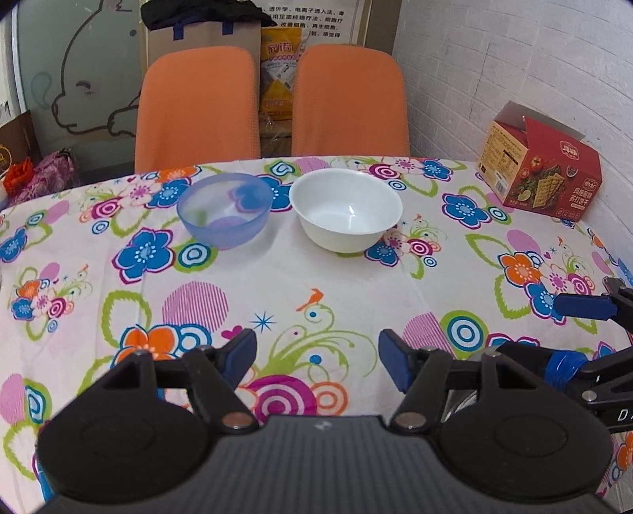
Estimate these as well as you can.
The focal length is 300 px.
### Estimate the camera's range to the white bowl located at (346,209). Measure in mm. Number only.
342

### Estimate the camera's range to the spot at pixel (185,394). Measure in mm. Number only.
183

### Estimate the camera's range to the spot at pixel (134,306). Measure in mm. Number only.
229

